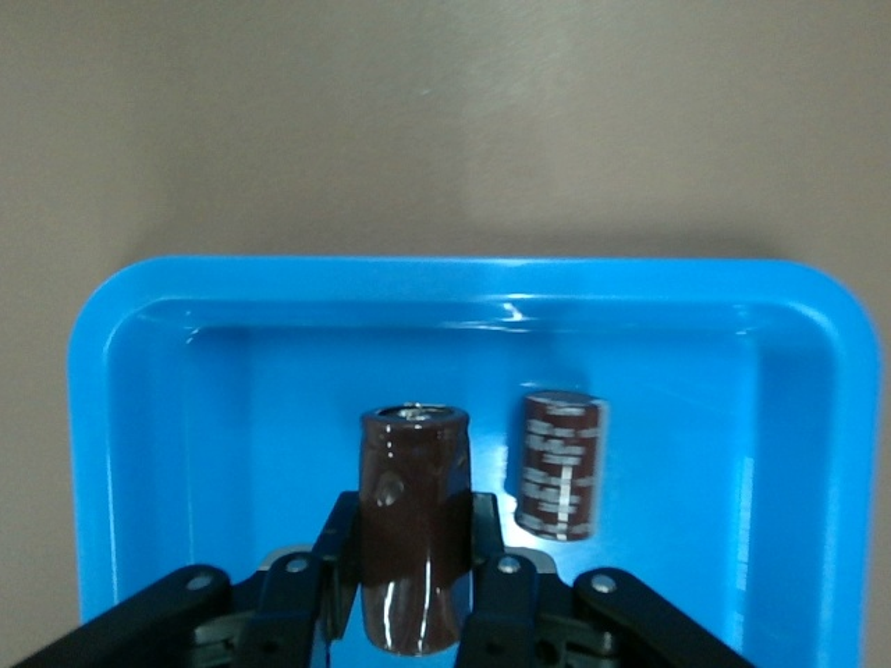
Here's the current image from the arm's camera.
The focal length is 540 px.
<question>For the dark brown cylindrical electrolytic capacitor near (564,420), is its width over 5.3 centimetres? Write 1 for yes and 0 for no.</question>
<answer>0</answer>
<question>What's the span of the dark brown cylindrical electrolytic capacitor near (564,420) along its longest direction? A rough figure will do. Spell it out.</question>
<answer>five centimetres</answer>
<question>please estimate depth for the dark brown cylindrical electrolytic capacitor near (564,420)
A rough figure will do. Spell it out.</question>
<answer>seventeen centimetres</answer>
